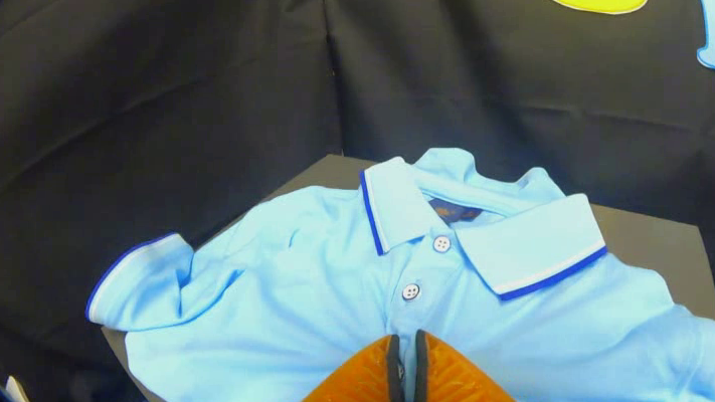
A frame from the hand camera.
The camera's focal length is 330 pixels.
Which of the two, pixel x=461, y=99 or pixel x=175, y=219, is further from the camera?
A: pixel x=175, y=219
B: pixel x=461, y=99
B: pixel x=461, y=99
Range to pixel x=527, y=360?
A: 11.3 centimeters
B: 6.4 centimeters
A: 11.3 centimeters
Does the camera see pixel x=260, y=68 at a greater distance than pixel x=200, y=307?
A: Yes
B: No
A: Yes
Please compute the straight-line distance between pixel x=260, y=68 and pixel x=155, y=236.
A: 74.8 centimeters
B: 46.3 centimeters
B: 46.3 centimeters
What's the camera depth reading for pixel x=155, y=236?
A: 60.7 centimeters
B: 88.5 centimeters
A: 60.7 centimeters
What's the depth of pixel x=656, y=182 in this frame?
A: 218.6 centimeters
B: 107.9 centimeters
C: 53.2 centimeters
C: 53.2 centimeters
